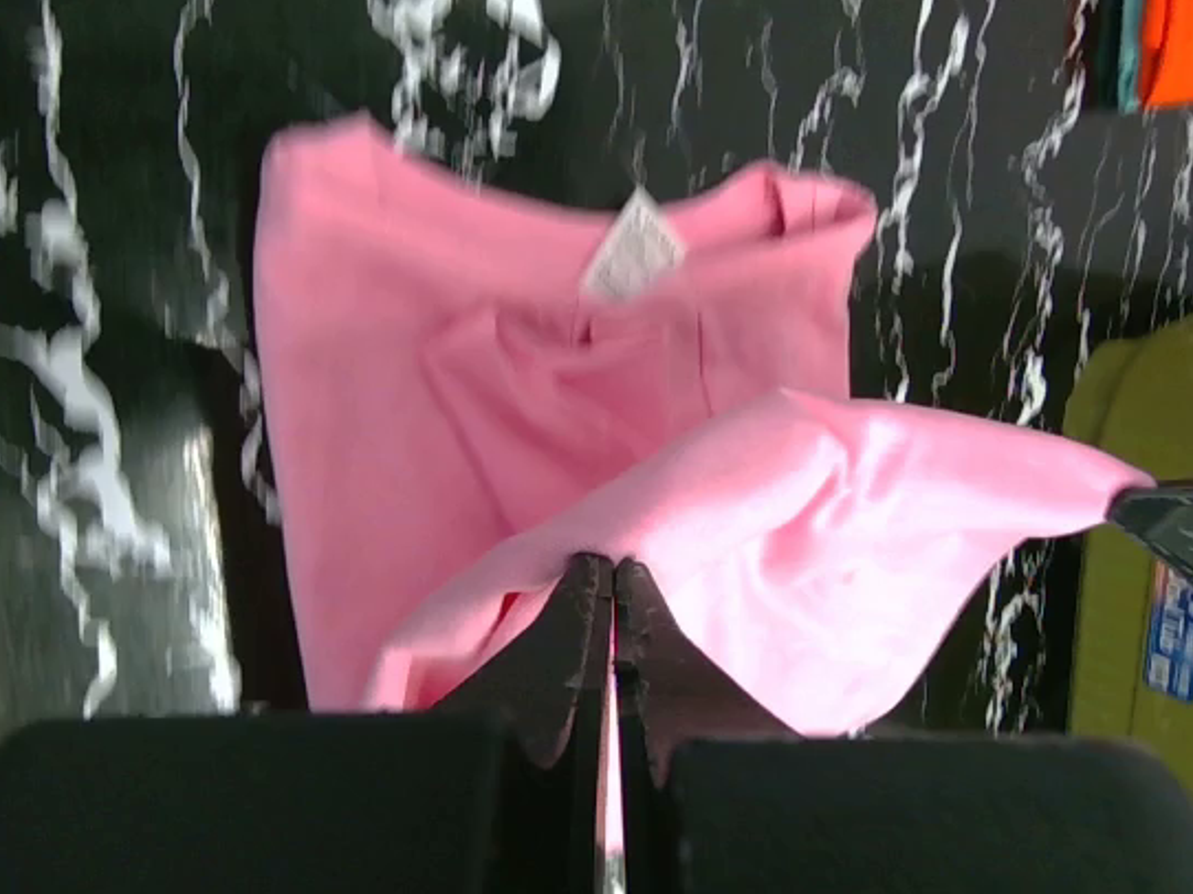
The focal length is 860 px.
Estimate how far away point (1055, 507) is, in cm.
25.2
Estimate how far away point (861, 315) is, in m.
0.37
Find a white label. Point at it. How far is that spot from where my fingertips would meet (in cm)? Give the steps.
Where the fingertips would meet: pixel (615, 573), depth ~ 14.9 cm
White label: pixel (639, 249), depth ~ 28.5 cm
Forward = object depth - fingertip depth = 28.5 - 14.9 = 13.6 cm
Right of the fingertips ~ 0.6 cm
Down from the fingertips ~ -9.0 cm
Total distance = sqrt(forward**2 + right**2 + down**2) = sqrt(13.6**2 + 0.6**2 + (-9.0)**2) = 16.3 cm
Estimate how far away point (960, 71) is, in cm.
37.6
